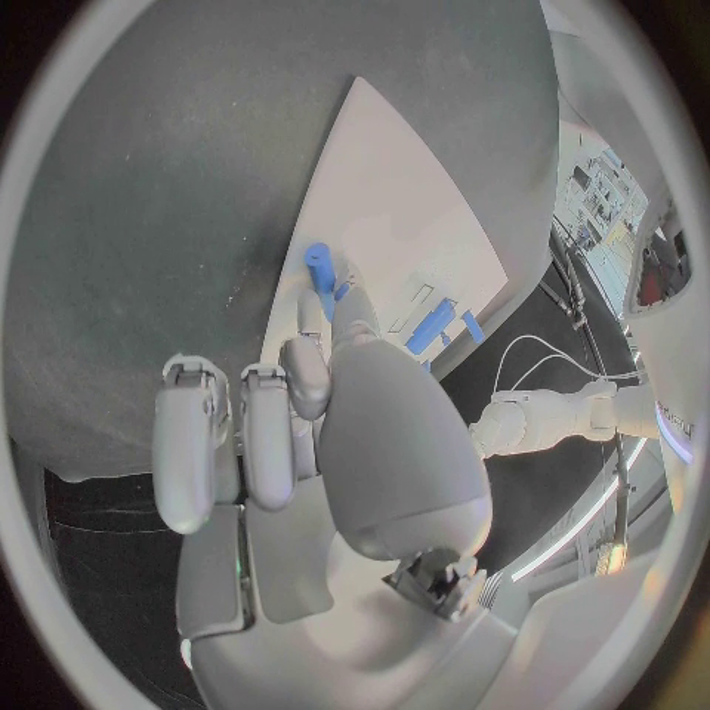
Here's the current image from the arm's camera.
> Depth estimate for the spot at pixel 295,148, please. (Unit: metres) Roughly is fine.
0.07 m
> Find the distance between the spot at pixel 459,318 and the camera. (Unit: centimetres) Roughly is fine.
29 cm
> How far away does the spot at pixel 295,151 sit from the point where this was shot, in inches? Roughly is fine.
3 in
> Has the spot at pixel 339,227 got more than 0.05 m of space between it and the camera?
yes
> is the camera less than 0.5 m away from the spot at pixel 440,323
yes
